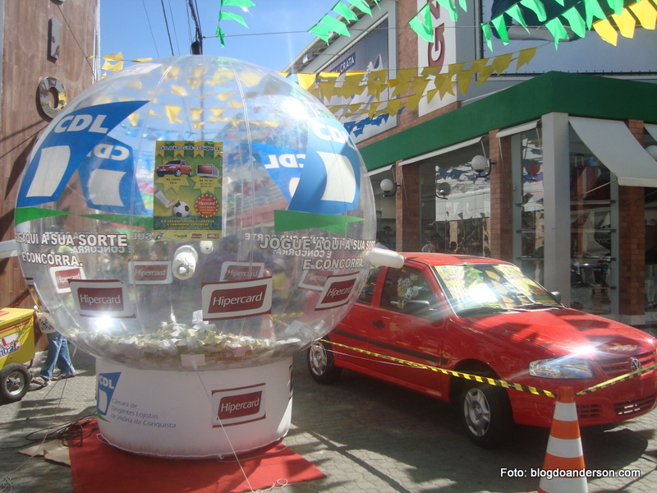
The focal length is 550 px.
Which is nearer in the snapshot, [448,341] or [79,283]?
[79,283]

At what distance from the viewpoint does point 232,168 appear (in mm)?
3883

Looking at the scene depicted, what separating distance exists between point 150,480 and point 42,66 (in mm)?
8419

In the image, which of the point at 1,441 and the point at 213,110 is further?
the point at 1,441

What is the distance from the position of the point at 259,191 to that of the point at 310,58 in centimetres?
1714

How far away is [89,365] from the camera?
8.69 metres

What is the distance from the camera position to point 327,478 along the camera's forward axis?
445 cm

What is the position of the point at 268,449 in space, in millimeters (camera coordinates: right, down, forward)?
(-513, 1751, 4777)

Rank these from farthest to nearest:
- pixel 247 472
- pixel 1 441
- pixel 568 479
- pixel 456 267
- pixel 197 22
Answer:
pixel 197 22 > pixel 456 267 > pixel 1 441 > pixel 247 472 > pixel 568 479

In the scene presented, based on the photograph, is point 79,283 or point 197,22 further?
point 197,22

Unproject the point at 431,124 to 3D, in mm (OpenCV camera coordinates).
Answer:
(2466, -2917, 13266)

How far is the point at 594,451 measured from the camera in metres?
5.05

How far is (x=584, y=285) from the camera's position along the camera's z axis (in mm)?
10625

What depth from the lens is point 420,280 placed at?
21.0ft

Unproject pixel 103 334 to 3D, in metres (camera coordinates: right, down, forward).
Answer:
(-1.67, 0.65, 4.11)

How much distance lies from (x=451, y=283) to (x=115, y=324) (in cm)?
361

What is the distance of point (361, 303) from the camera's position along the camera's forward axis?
7020 millimetres

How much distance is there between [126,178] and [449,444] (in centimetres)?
380

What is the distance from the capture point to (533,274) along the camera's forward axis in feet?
35.9

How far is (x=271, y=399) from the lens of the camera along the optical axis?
4.62 m

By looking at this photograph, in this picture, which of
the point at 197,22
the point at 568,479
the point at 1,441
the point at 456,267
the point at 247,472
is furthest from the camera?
the point at 197,22

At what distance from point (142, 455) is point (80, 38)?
31.1ft

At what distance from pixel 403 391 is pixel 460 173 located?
24.7ft
